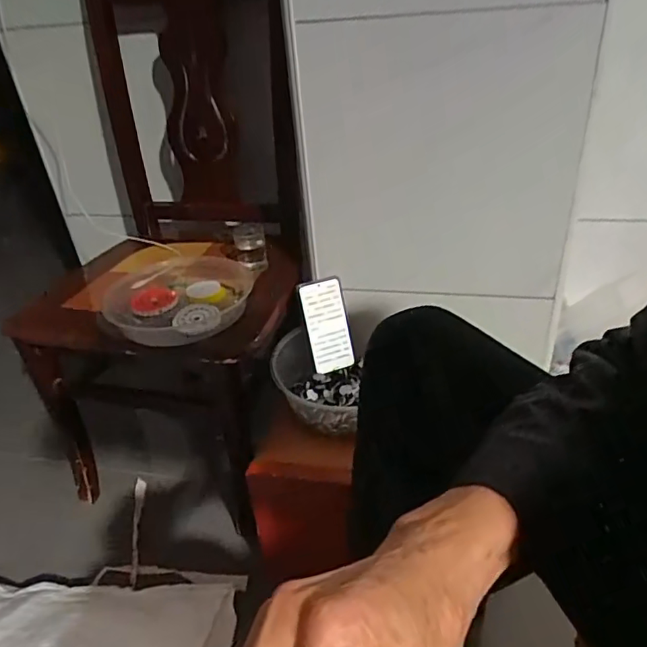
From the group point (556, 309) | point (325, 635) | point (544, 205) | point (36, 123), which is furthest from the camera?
point (36, 123)

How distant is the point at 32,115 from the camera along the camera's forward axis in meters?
0.994

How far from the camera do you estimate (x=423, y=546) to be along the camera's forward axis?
261mm

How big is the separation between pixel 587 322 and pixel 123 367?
835mm

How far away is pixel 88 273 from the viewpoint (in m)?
1.131

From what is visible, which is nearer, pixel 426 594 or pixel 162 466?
pixel 426 594

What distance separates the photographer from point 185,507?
1.013m

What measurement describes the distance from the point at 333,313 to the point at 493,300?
0.258 meters

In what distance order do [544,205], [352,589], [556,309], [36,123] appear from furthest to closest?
[36,123], [556,309], [544,205], [352,589]

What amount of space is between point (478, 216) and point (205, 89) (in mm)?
474

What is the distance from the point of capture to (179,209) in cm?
108.8

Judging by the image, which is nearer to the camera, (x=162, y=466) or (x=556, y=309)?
(x=556, y=309)

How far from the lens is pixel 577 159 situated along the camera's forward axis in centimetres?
75.1

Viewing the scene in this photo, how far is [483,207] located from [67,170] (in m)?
0.772

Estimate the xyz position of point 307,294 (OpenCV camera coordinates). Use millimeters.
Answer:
(-26, -48, 888)

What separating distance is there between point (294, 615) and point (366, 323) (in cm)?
73.7

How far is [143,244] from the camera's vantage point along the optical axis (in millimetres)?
1054

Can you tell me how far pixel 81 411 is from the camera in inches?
38.39

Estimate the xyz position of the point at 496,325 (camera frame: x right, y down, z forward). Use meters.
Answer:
(0.281, 0.004, 0.880)

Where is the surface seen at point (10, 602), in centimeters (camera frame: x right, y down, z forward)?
(-46.6, 41.5, 80.6)

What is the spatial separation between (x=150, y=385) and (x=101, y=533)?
1.426 ft

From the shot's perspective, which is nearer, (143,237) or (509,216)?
(509,216)

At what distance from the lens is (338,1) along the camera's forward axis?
806 millimetres
